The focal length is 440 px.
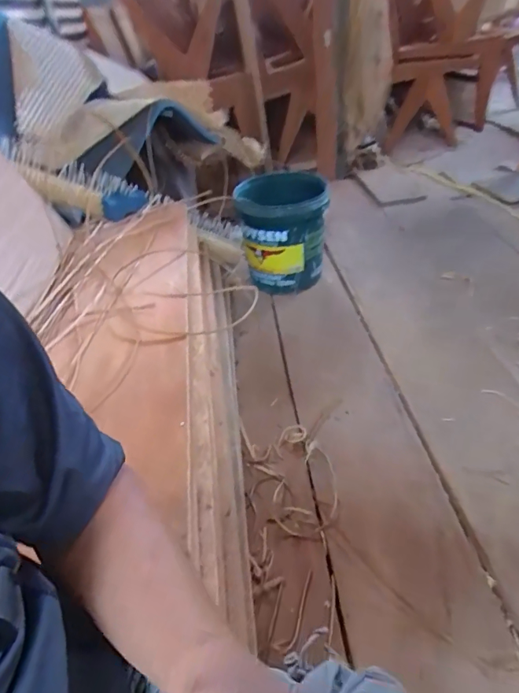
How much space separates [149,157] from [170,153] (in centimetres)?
19.9

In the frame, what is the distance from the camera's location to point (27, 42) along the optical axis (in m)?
1.38

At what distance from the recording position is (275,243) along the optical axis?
55.13 inches

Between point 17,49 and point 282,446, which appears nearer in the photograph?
point 282,446

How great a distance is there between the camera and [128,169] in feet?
4.35

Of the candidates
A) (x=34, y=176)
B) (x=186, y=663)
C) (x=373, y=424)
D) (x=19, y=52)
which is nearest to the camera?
(x=186, y=663)

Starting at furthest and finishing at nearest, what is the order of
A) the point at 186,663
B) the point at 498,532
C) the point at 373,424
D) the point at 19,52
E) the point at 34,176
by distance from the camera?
the point at 19,52, the point at 34,176, the point at 373,424, the point at 498,532, the point at 186,663

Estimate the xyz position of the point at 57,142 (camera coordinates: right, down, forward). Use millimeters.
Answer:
(-588, -592, 1275)

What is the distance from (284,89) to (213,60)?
0.43 metres

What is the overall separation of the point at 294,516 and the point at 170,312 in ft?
1.59

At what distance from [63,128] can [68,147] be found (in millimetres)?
120

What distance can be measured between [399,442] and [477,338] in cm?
46.9

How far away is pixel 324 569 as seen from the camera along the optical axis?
32.54 inches

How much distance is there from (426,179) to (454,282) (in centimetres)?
110.8

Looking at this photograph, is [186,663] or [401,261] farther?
[401,261]

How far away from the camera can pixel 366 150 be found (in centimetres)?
232.6

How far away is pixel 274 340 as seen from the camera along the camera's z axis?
1.41 meters

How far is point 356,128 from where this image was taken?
239.8 cm

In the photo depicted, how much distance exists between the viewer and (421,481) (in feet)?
3.03

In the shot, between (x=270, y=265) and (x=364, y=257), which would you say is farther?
(x=364, y=257)

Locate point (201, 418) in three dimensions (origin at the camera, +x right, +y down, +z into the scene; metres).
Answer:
(-0.100, 0.124, 0.757)

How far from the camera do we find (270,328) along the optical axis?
1422 mm

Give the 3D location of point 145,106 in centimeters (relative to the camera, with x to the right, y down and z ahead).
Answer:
(-35.1, -73.4, 134.0)
